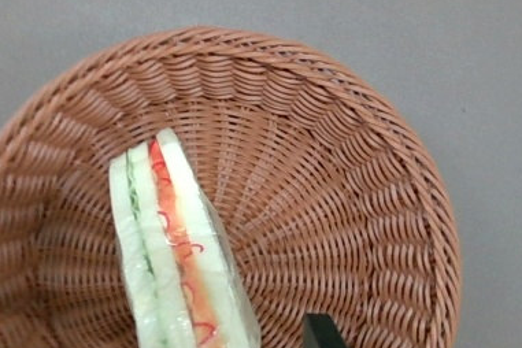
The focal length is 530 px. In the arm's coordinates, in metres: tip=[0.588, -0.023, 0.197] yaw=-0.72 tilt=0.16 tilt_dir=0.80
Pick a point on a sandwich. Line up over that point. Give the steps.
Sandwich: at (176, 276)
Going straight down, the gripper lands at: (163, 254)
Gap right in the picture: about 0.006 m
Gap up in the picture: about -0.010 m
Picture right, in the arm's axes = (cos(yaw), sin(yaw)) = (cos(-0.72), sin(-0.72)) = (0.752, -0.659)
Picture up, in the arm's axes = (-sin(yaw), cos(yaw)) = (0.659, 0.752)
Move = gap right * picture right + gap up * picture up = 0.006 * (0.752, -0.659) + (-0.010) * (0.659, 0.752) = (-0.002, -0.011) m
Target = tip + move = (0.588, -0.023) + (-0.002, -0.011) = (0.586, -0.034) m
Length of the move = sqrt((-0.002)^2 + (-0.011)^2) = 0.011 m
Lined up to begin with (within 0.02 m)? 0.011 < 0.02, so yes
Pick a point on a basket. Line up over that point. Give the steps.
Basket: at (337, 187)
Going straight down, the gripper lands at: (163, 254)
Gap right in the picture: about 0.109 m
Gap up in the picture: about 0.027 m
Picture right, in the arm's axes = (cos(yaw), sin(yaw)) = (cos(-0.72), sin(-0.72)) = (0.752, -0.659)
Picture up, in the arm's axes = (-sin(yaw), cos(yaw)) = (0.659, 0.752)
Move = gap right * picture right + gap up * picture up = 0.109 * (0.752, -0.659) + 0.027 * (0.659, 0.752) = (0.100, -0.052) m
Target = tip + move = (0.588, -0.023) + (0.100, -0.052) = (0.688, -0.075) m
Length of the move = sqrt(0.100^2 + (-0.052)^2) = 0.113 m
Lined up to begin with (within 0.02 m)? 0.113 >= 0.02, so no
